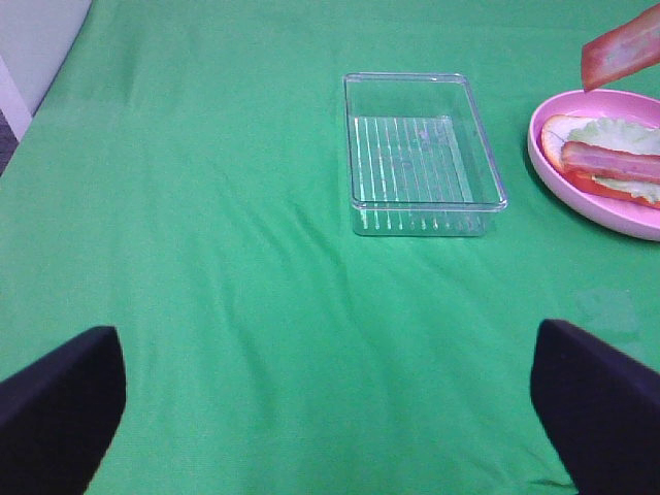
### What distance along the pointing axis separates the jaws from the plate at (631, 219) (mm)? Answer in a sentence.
The remaining forward travel before the fingers are even with the plate at (631, 219) is 322 mm.

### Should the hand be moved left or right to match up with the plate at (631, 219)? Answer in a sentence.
To center on the plate at (631, 219), the arm must translate right.

